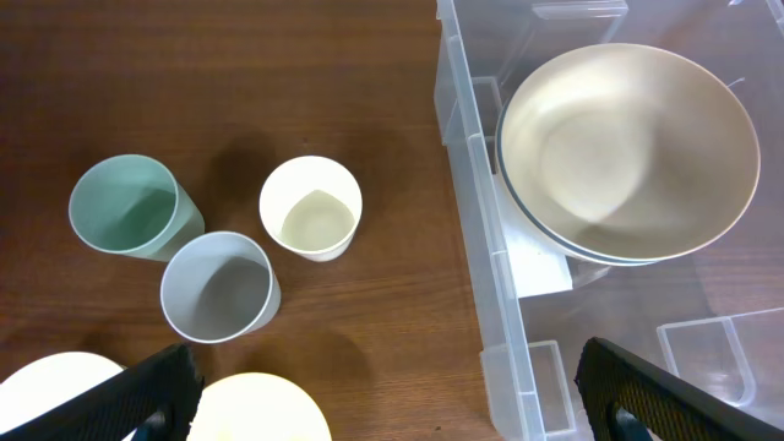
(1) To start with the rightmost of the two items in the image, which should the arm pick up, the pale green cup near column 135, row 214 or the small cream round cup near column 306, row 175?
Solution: the small cream round cup
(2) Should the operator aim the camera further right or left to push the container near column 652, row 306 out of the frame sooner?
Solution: left
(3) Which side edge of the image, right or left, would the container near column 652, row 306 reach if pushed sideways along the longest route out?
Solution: left
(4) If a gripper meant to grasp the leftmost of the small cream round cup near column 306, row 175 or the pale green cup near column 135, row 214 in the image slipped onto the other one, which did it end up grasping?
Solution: the small cream round cup
